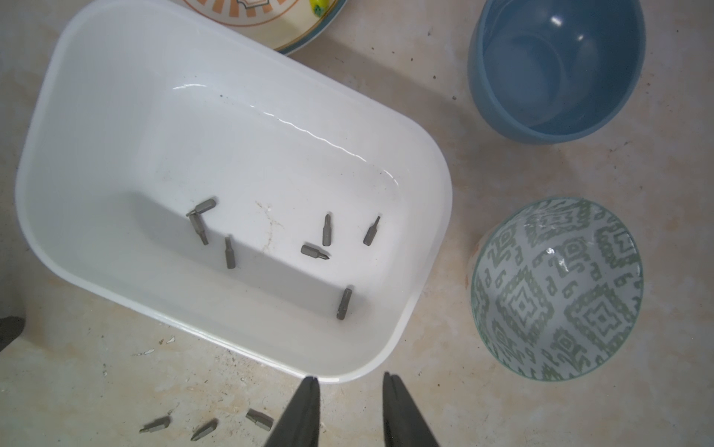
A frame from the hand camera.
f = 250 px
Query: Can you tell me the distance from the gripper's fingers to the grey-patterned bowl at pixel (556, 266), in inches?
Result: Around 8.0 inches, I'd say.
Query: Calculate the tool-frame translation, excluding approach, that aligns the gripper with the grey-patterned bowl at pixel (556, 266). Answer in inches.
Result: It's 6.5 inches right and 1.1 inches down.
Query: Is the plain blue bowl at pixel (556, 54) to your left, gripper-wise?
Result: no
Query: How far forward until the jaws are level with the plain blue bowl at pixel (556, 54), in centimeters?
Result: The plain blue bowl at pixel (556, 54): 18.5 centimeters.
